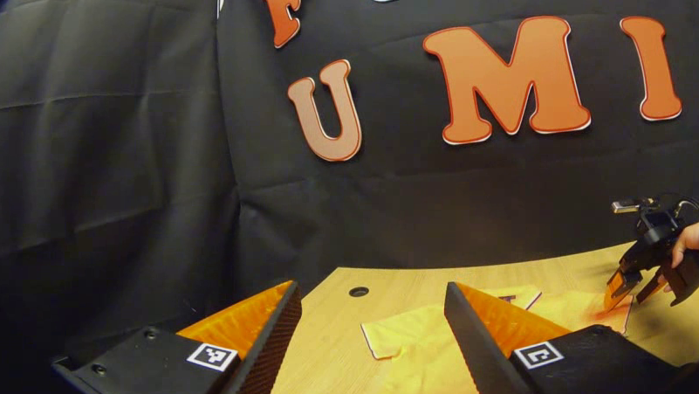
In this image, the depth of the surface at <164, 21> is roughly 69.4 cm.
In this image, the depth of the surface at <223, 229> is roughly 94.1 cm.
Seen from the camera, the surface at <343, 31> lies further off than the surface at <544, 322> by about 56.0 cm.
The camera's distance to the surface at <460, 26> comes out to 51.5 cm.
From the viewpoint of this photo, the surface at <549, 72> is 45.8 cm away.
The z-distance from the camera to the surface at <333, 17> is 64.7 cm.
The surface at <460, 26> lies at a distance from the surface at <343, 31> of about 32.5 cm.
